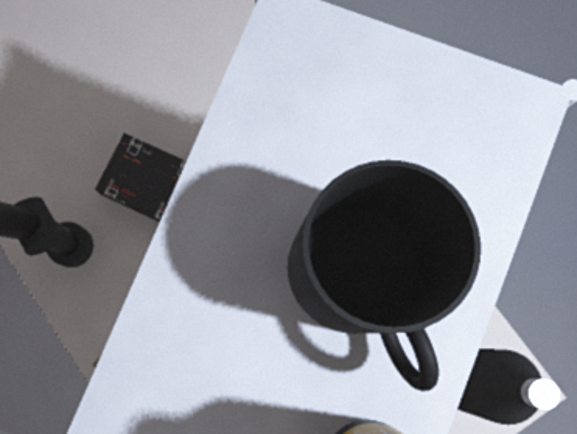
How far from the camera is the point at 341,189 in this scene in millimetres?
300

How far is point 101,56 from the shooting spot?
928 millimetres

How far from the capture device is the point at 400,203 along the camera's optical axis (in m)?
0.329

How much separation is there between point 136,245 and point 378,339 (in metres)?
0.604

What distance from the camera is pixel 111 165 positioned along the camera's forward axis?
33.25 inches

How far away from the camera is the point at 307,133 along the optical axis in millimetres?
375

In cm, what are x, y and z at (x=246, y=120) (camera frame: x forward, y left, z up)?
(37.3, 3.1, 6.8)

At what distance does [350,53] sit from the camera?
0.391 m

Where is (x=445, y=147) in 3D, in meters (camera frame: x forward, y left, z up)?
(0.381, -0.107, 0.047)

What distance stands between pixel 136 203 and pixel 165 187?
0.056 meters

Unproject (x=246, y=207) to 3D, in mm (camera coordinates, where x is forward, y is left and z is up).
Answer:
(359, 30, 6)

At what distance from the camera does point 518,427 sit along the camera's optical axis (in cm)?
84.4

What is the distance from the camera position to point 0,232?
588mm

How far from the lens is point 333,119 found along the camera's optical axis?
37.9 cm
